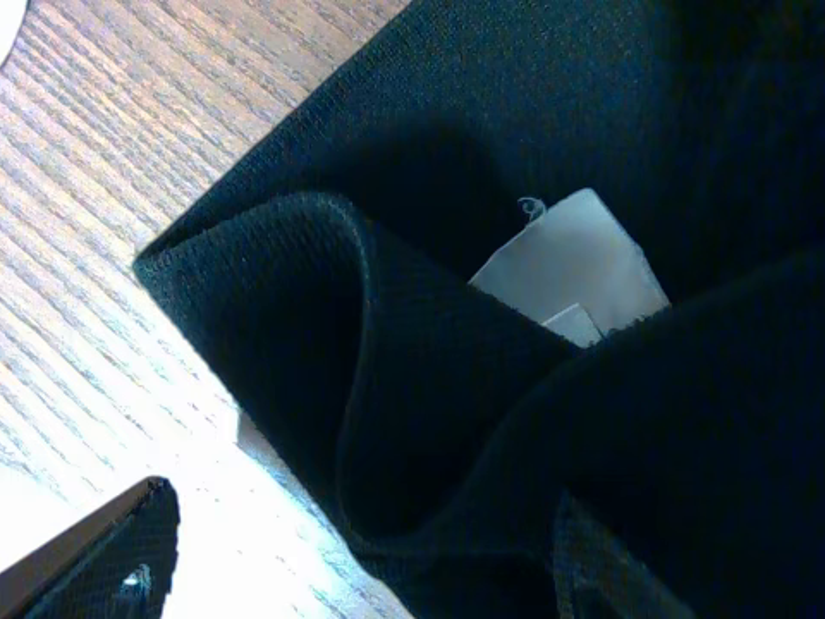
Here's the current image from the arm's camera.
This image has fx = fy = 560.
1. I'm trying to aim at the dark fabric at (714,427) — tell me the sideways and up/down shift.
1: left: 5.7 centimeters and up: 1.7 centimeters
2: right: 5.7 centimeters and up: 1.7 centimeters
2
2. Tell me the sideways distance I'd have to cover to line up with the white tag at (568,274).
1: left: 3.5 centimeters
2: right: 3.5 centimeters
2
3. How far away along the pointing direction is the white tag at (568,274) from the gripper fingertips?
1.4 centimeters
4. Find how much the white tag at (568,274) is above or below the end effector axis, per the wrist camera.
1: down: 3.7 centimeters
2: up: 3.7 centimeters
2
